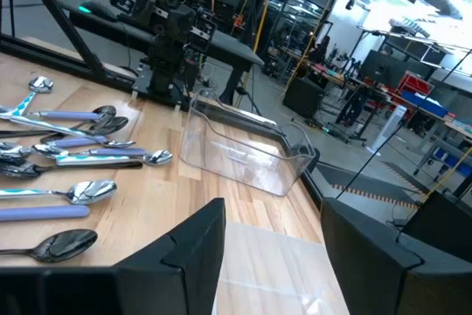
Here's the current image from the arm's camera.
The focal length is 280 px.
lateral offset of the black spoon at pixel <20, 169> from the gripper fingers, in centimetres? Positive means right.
-29.2
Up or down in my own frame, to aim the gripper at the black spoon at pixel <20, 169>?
down
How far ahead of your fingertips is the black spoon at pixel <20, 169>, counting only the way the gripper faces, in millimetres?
219
